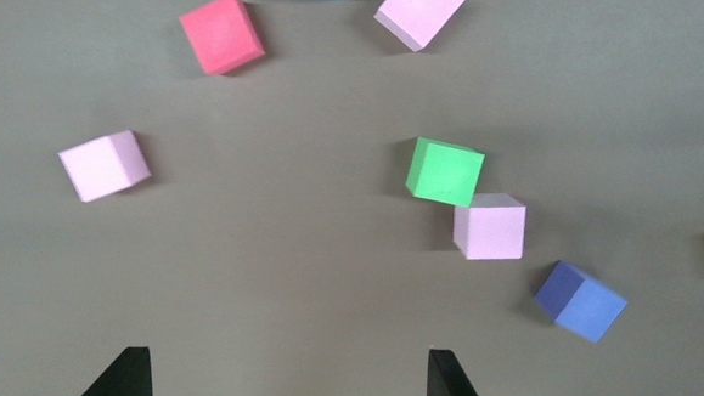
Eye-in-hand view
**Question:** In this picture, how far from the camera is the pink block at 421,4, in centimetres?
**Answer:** 46.7

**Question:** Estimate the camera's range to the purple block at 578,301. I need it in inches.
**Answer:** 20.9

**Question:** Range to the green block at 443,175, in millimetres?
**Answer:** 506

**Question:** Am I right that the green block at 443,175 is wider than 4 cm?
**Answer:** yes

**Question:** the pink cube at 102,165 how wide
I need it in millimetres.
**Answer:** 81

